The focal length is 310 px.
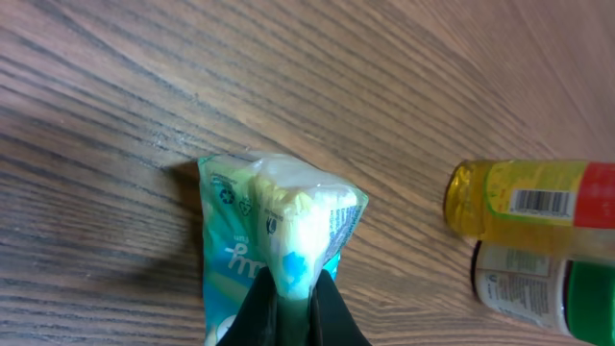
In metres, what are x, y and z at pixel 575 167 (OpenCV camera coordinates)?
(0.158, -0.002, 0.180)

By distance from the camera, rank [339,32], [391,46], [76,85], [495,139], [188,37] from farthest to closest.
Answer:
[495,139] > [391,46] > [339,32] > [188,37] > [76,85]

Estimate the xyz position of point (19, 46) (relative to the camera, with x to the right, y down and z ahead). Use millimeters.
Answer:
(-90, -39, 97)

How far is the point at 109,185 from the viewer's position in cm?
11.1

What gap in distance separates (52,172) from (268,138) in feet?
0.268

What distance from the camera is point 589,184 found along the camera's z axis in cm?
16.8

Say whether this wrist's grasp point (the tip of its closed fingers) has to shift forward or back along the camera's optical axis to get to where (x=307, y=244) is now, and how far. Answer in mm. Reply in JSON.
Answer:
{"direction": "back", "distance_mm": 17}

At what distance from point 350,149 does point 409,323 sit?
128mm

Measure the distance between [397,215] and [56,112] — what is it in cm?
17.9

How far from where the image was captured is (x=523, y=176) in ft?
0.647

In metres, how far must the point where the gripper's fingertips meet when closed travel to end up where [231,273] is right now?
0.032

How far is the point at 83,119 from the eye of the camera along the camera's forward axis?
0.107 metres

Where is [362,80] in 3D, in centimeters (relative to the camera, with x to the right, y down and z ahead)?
(3.4, -5.3, 18.0)

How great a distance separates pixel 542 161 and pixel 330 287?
193mm

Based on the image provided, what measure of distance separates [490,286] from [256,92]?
0.228 metres

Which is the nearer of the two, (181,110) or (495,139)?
(181,110)

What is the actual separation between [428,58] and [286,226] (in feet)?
0.621

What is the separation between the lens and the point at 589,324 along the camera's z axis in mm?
192

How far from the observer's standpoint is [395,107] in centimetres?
19.7

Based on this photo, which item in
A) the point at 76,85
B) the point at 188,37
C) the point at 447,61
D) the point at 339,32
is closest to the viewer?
the point at 76,85

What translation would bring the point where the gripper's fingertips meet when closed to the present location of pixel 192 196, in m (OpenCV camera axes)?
(-0.046, -0.025, 0.033)

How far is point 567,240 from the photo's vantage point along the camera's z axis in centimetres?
17.8

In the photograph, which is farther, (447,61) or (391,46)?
(447,61)

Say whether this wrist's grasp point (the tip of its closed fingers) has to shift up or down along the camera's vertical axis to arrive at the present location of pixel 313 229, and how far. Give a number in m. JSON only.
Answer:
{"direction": "up", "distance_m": 0.020}

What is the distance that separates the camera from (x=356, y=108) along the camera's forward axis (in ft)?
0.585

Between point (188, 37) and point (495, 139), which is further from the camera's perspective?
point (495, 139)

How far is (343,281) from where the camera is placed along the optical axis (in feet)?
0.573
